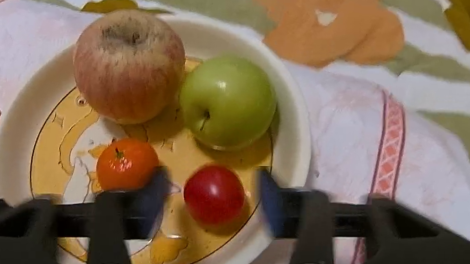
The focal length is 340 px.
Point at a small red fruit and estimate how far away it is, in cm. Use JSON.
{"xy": [214, 193], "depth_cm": 16.0}
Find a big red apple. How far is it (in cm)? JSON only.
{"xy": [128, 66], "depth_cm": 18.1}
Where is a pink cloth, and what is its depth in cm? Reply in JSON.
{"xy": [30, 31], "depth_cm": 31.6}
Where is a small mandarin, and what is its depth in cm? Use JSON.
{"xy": [126, 163], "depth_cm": 17.5}
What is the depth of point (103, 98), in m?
0.187
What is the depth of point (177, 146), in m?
0.214
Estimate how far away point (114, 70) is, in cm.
18.0
